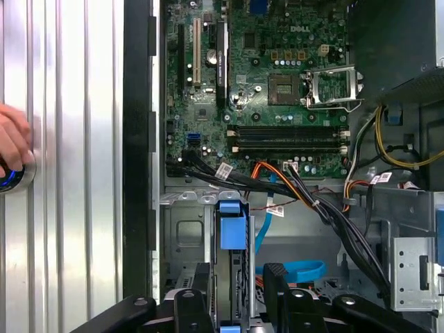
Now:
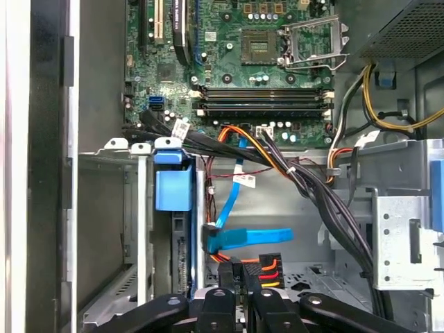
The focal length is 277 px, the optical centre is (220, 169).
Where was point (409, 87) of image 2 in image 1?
[414, 123]
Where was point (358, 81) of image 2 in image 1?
[370, 120]
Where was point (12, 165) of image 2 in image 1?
[62, 192]
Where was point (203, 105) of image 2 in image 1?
[236, 142]
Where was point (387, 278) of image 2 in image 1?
[402, 302]
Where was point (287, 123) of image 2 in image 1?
[309, 158]
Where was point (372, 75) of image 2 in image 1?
[382, 115]
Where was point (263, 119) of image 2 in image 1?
[288, 153]
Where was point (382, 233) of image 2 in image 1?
[398, 266]
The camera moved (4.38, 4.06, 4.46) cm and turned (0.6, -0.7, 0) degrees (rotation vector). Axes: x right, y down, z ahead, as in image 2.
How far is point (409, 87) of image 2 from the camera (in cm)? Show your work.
In image 1: (414, 123)
Lens distortion: small
Without the rotation = (414, 123) rotated by (-0.6, 0.7, 0) degrees = (419, 126)
Disparity in y = 126 − 87 = 39 px
Pixels from centre = 126 − 169 = -43 px
Depth = (focal length × move down − pixels from centre × move ahead) / disparity = (277 × 4.06 − (-43) × 4.46) / 39 = (1124.62 − (-191.78)) / 39 = 1316.4 / 39 = 33.8 cm
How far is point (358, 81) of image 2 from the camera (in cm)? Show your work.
In image 1: (370, 120)
Lens distortion: small
Without the rotation = (370, 120) rotated by (-0.6, 0.7, 0) degrees = (374, 123)
Disparity in y = 123 − 81 = 42 px
Pixels from centre = 123 − 169 = -46 px
Depth = (focal length × move down − pixels from centre × move ahead) / disparity = (277 × 4.06 − (-46) × 4.46) / 42 = (1124.62 − (-205.16)) / 42 = 1329.78 / 42 = 31.7 cm
